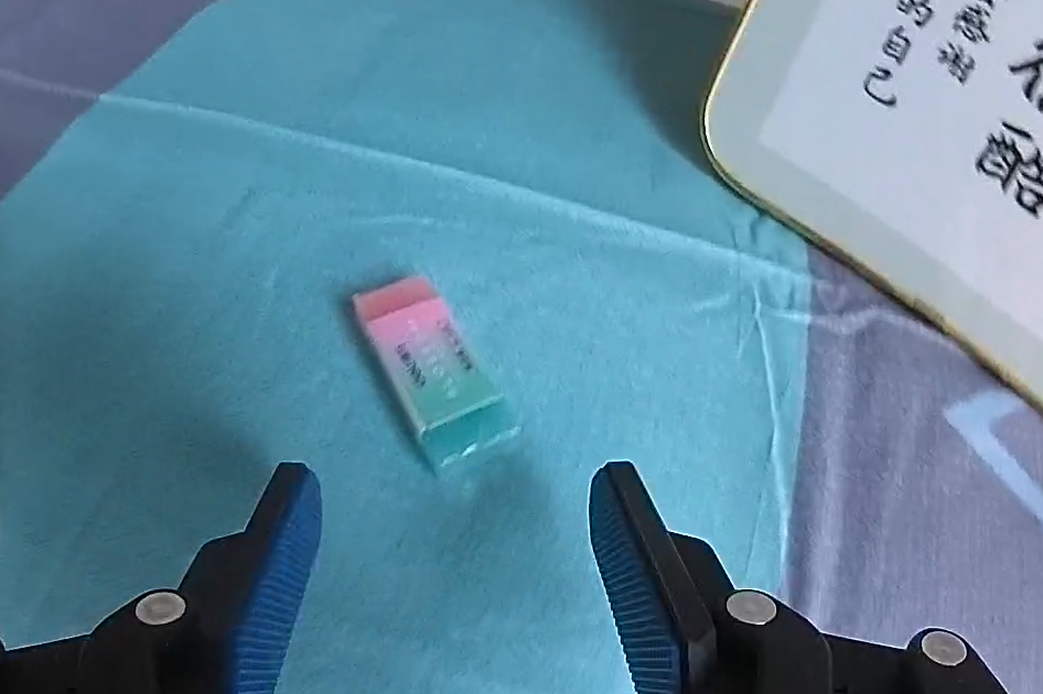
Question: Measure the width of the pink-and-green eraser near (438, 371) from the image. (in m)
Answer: 0.020 metres

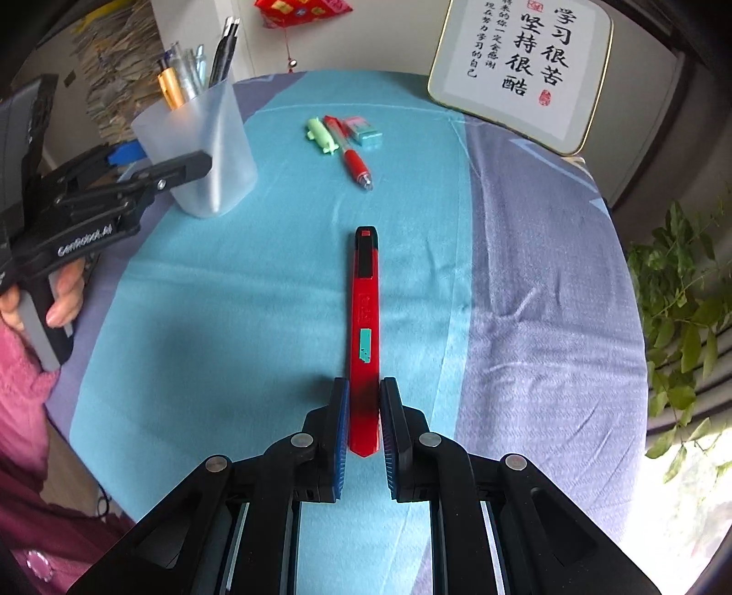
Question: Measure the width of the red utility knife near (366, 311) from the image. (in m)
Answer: 0.014 metres

